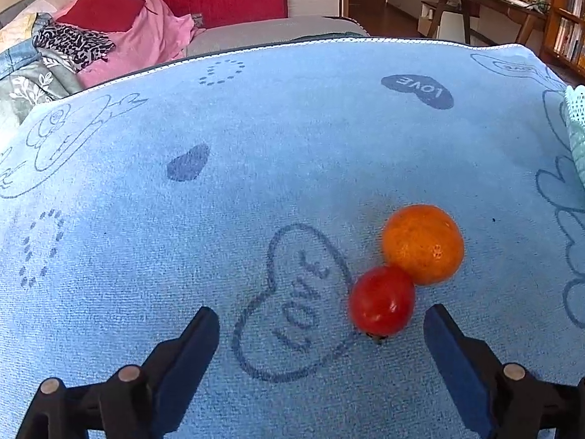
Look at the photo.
The direct distance between the wooden desk at (485,2) and the orange at (423,244) works out to 1980 millimeters.
Looking at the orange at (423,244) and the wooden desk at (485,2), the one further back is the wooden desk.
To grasp the red tomato at (381,300), the gripper must open about 27 millimeters.
Looking at the blue cloth at (274,135) and the red tomato at (381,300), the one further back is the blue cloth.
